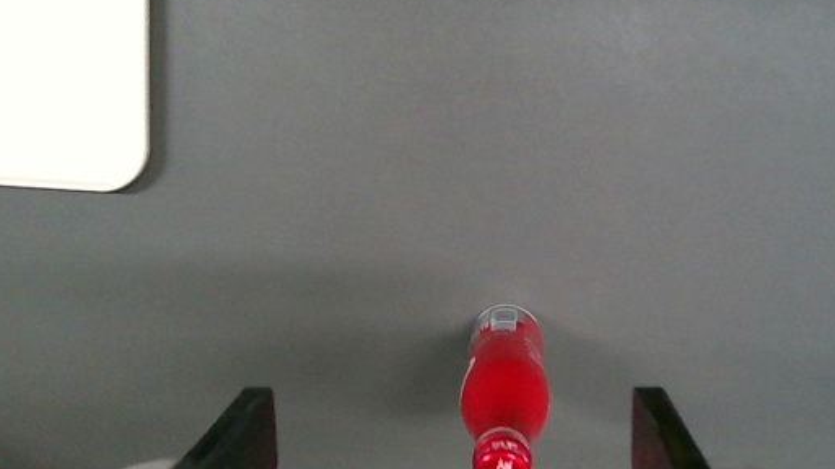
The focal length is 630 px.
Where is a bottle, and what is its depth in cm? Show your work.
Position in the image: (505, 399)
Opposite edges: (461, 403), (549, 403)
Size in the image = 549 − 461 = 88 px
True size ≈ 5.0 cm
Depth = focal length × true size ÷ size in the image = 630 × 5.0 ÷ 88 = 35.8 cm
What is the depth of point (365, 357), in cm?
47.8
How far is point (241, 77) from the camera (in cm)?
45.7
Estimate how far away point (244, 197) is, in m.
0.47
